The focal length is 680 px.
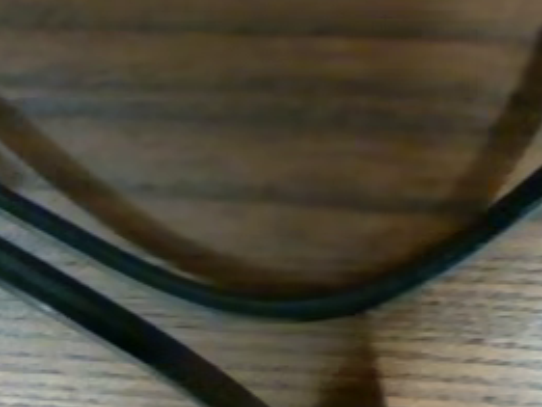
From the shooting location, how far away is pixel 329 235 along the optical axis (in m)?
0.085

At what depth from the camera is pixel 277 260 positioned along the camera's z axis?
0.089m

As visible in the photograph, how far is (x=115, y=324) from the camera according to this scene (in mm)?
87

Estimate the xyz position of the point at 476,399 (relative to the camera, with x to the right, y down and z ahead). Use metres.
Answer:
(0.028, 0.027, 0.089)

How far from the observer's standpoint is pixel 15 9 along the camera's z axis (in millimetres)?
86

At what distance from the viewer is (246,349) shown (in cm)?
9.6

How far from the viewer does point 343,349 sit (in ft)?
0.299

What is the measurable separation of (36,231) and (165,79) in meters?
0.030

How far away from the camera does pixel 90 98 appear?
0.088 m

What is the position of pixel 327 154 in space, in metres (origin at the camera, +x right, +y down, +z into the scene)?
(0.007, -0.006, 0.081)

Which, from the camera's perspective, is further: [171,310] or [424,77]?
[171,310]

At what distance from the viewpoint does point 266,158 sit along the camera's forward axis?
8.4cm

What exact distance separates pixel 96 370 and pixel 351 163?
0.172 feet

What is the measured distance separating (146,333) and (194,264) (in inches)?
0.43

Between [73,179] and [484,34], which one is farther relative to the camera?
[73,179]

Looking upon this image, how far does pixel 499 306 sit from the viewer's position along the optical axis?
0.082 metres

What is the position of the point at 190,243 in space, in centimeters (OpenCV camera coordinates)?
(-1.0, 0.5, 9.1)

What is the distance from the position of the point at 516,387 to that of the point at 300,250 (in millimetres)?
34

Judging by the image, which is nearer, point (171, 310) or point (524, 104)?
point (524, 104)

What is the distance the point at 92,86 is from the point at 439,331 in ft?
0.177
